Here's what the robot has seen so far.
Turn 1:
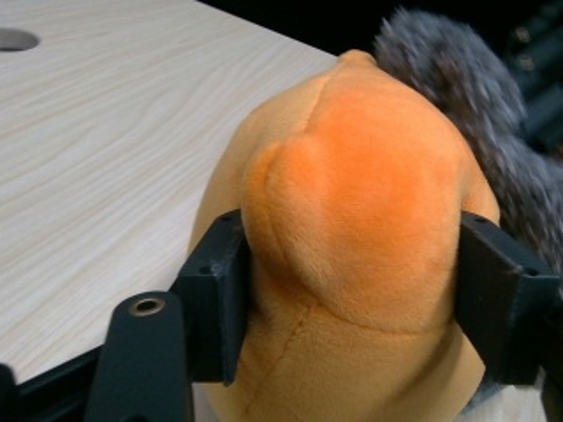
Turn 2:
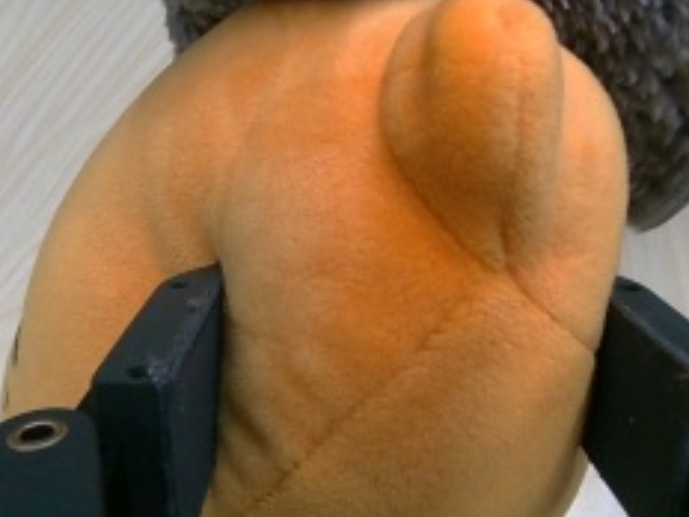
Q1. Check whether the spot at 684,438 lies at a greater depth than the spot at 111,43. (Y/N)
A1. N

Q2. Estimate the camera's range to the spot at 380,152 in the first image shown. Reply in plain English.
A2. The camera sees the spot at 380,152 in the first image shown at a depth of 8 centimeters.

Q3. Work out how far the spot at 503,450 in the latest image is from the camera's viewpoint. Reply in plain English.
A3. From where the picture was taken, the spot at 503,450 in the latest image is about 8 centimeters away.

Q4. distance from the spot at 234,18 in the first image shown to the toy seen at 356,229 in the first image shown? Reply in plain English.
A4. Taking depth into account, the spot at 234,18 in the first image shown and the toy seen at 356,229 in the first image shown are 49 centimeters apart.

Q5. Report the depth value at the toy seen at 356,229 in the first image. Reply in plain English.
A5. By my estimate, the toy seen at 356,229 in the first image is 8 centimeters from the camera.

